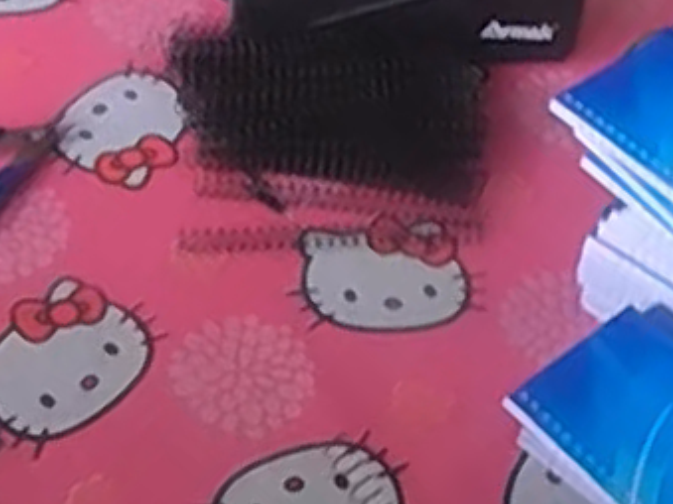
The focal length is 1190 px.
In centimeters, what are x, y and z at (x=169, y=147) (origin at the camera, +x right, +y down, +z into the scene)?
(-9.1, -5.7, 65.1)

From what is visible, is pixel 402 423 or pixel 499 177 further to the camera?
pixel 499 177

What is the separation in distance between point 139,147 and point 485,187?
188 millimetres

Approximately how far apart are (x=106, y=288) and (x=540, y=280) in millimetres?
218

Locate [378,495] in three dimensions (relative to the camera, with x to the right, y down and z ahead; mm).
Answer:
(18, 107, 524)

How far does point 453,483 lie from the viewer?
1.740 feet

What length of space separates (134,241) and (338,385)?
0.133 m

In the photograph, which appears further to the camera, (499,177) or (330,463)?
(499,177)

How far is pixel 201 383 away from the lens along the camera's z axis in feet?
1.830

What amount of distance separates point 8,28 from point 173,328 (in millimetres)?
247

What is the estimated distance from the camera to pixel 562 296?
60.1cm

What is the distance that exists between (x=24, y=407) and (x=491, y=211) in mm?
254

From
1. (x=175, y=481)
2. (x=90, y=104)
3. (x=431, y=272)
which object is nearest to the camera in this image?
(x=175, y=481)

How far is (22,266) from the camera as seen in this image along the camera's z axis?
59.4 centimetres

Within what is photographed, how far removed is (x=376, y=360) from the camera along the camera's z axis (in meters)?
0.571

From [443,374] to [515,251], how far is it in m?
0.085

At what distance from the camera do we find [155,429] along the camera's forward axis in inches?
21.39

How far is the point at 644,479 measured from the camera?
476 millimetres

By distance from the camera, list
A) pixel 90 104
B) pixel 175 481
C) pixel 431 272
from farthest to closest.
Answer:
1. pixel 90 104
2. pixel 431 272
3. pixel 175 481

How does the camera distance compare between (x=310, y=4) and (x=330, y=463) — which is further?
(x=310, y=4)

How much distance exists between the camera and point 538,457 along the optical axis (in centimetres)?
53.9

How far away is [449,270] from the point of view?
0.606 metres

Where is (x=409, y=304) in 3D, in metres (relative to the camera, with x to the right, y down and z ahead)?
(0.037, 0.026, 0.593)
